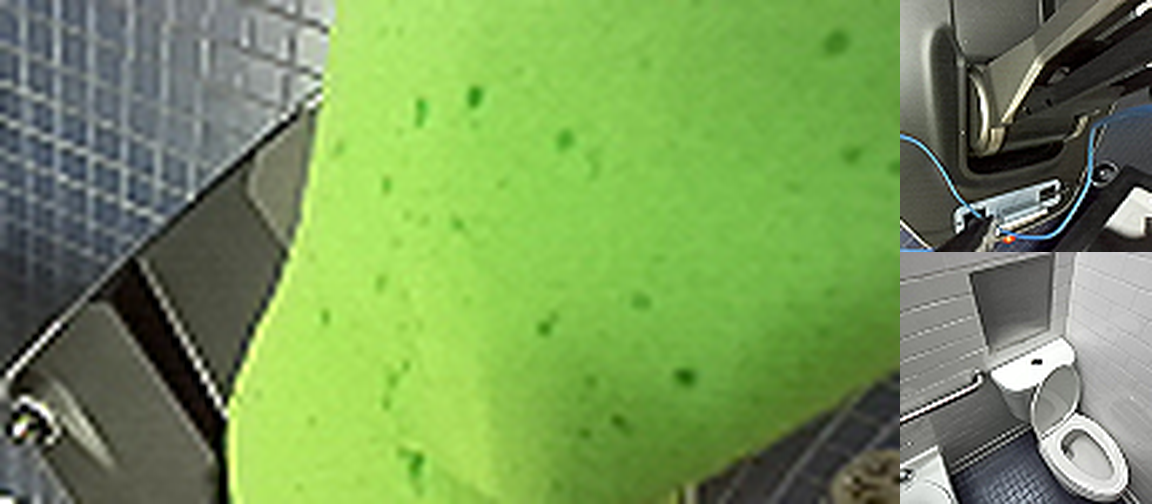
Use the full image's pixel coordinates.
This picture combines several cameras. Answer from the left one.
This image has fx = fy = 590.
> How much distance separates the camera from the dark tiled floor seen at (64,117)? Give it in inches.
Roughly 29.0 inches
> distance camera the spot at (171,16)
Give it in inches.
Roughly 25.9 inches
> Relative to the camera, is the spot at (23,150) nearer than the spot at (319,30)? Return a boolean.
False
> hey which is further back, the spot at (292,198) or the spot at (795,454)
The spot at (795,454)
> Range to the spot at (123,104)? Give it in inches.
Roughly 28.1 inches
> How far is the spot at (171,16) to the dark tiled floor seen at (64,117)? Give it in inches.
Roughly 8.5 inches
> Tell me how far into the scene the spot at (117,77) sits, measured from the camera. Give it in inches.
Roughly 27.6 inches
